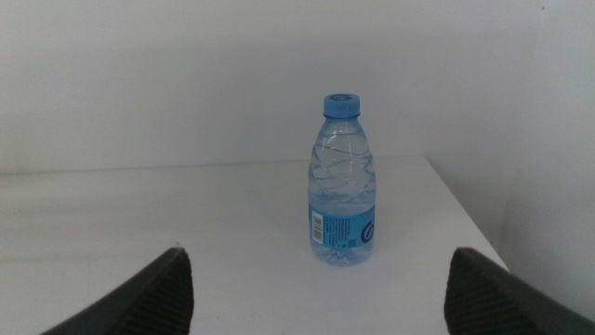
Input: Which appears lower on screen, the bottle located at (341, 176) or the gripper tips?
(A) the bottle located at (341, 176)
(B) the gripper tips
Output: B
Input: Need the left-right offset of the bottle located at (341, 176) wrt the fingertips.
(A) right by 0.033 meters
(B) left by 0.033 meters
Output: A
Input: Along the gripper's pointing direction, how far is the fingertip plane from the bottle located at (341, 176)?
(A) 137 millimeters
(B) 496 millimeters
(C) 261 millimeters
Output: C
